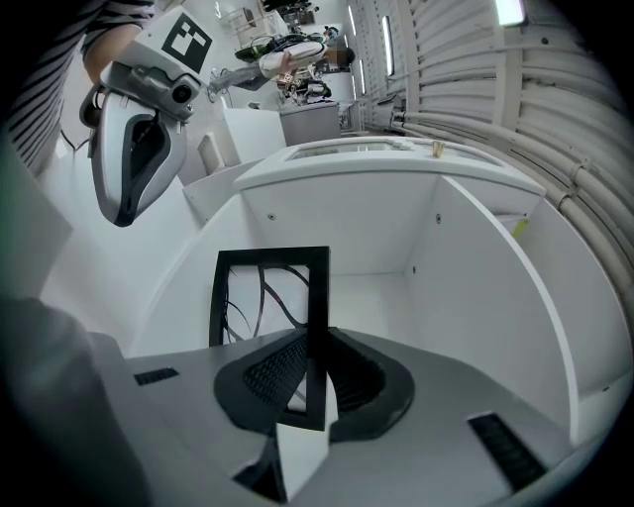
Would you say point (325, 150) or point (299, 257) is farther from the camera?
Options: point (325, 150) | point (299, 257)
point (325, 150)
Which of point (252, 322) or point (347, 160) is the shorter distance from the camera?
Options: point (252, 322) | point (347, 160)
point (252, 322)
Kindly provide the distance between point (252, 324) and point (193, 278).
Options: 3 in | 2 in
3 in
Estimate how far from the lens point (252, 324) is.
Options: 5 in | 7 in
5 in
